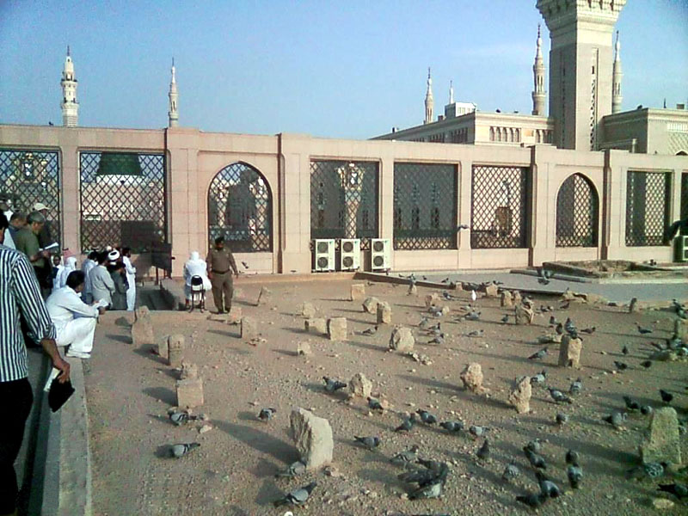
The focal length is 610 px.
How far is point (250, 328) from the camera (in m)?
7.910
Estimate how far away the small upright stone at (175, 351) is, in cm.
650.4
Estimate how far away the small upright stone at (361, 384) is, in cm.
523.8
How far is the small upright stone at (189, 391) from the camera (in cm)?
507.4
